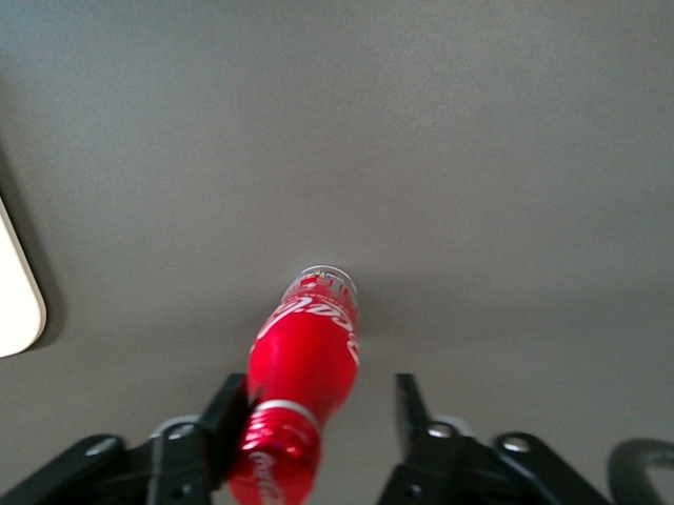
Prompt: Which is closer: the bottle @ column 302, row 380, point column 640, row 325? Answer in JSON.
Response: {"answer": "bottle @ column 302, row 380"}

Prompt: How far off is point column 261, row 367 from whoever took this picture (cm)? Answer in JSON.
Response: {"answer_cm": 15.1}

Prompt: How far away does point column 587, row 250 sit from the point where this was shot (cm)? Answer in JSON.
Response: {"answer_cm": 28.6}

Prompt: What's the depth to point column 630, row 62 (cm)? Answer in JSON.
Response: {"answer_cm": 26.2}

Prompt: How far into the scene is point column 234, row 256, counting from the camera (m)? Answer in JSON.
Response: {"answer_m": 0.290}

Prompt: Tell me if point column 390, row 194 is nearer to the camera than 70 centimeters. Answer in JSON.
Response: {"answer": true}

